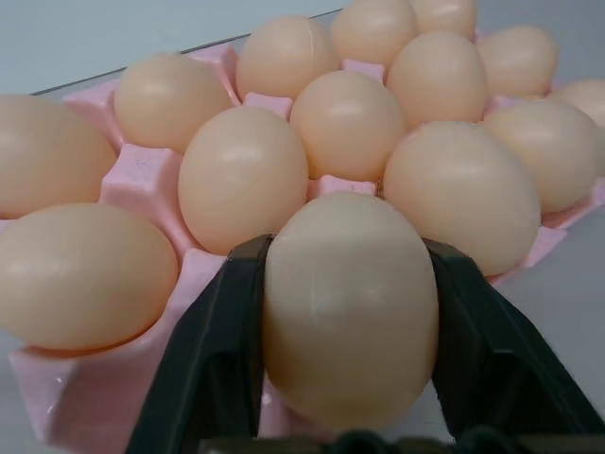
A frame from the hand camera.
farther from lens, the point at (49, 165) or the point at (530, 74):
The point at (530, 74).
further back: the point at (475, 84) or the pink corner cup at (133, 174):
The point at (475, 84).
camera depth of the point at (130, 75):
11.9cm.
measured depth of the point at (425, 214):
9.9cm.
